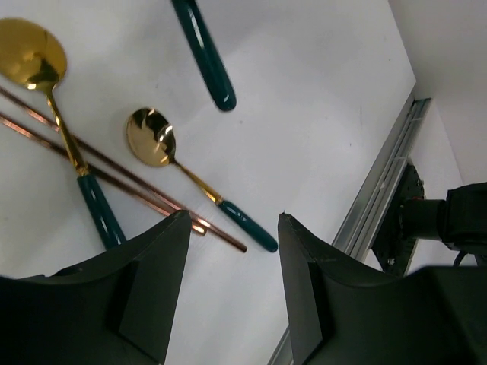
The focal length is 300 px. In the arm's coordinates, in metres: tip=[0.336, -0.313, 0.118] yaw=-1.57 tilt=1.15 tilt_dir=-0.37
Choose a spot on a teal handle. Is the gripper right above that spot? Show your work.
Teal handle: pixel (109, 228)
Going straight down, the gripper lands at: (151, 220)
Error right in the picture: about -0.033 m
Error up in the picture: about -0.006 m
Picture right, in the arm's axes = (cos(yaw), sin(yaw)) = (cos(-1.57), sin(-1.57)) = (0.001, -1.000)
Picture up, in the arm's axes = (-sin(yaw), cos(yaw)) = (1.000, 0.001)
Move = error right * picture right + error up * picture up = -0.033 * (0.001, -1.000) + (-0.006) * (1.000, 0.001) = (-0.006, 0.033) m
Goal = tip + move = (0.336, -0.313) + (-0.006, 0.033) = (0.330, -0.280) m
Distance to move = sqrt((-0.006)^2 + 0.033^2) = 0.034 m
Lined up (within 0.02 m)? 0.034 >= 0.02, so no
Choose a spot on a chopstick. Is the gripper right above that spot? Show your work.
Chopstick: pixel (36, 114)
Going straight down, the gripper lands at: (151, 220)
Error right in the picture: about -0.079 m
Error up in the picture: about 0.063 m
Picture right, in the arm's axes = (cos(yaw), sin(yaw)) = (cos(-1.57), sin(-1.57)) = (0.001, -1.000)
Picture up, in the arm's axes = (-sin(yaw), cos(yaw)) = (1.000, 0.001)
Move = error right * picture right + error up * picture up = -0.079 * (0.001, -1.000) + 0.063 * (1.000, 0.001) = (0.063, 0.079) m
Goal = tip + move = (0.336, -0.313) + (0.063, 0.079) = (0.399, -0.234) m
Distance to move = sqrt(0.063^2 + 0.079^2) = 0.101 m
Lined up (within 0.02 m)? 0.101 >= 0.02, so no
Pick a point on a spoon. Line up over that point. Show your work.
Spoon: pixel (151, 138)
Going straight down, the gripper lands at: (151, 220)
Error right in the picture: about -0.010 m
Error up in the picture: about 0.058 m
Picture right, in the arm's axes = (cos(yaw), sin(yaw)) = (cos(-1.57), sin(-1.57)) = (0.001, -1.000)
Picture up, in the arm's axes = (-sin(yaw), cos(yaw)) = (1.000, 0.001)
Move = error right * picture right + error up * picture up = -0.010 * (0.001, -1.000) + 0.058 * (1.000, 0.001) = (0.058, 0.010) m
Goal = tip + move = (0.336, -0.313) + (0.058, 0.010) = (0.394, -0.303) m
Distance to move = sqrt(0.058^2 + 0.010^2) = 0.059 m
Already lined up (within 0.02 m)? 0.059 >= 0.02, so no
